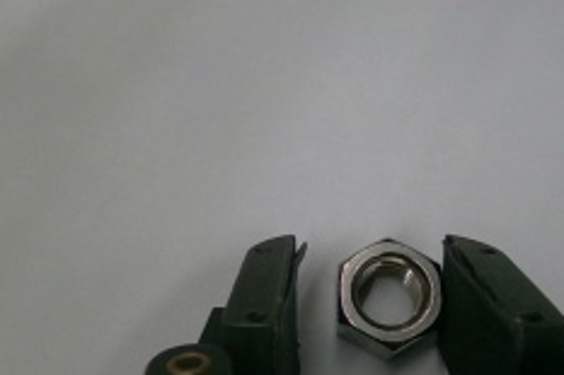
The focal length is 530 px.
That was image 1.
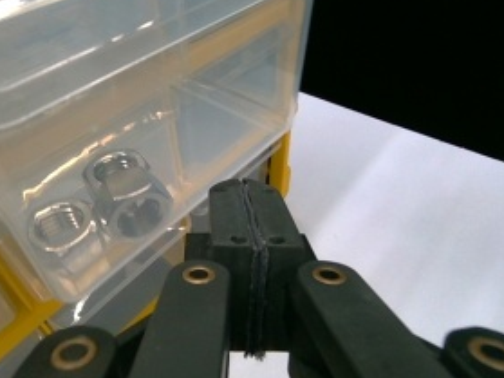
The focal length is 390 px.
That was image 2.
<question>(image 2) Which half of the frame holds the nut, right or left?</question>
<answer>left</answer>
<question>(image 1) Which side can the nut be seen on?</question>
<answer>right</answer>
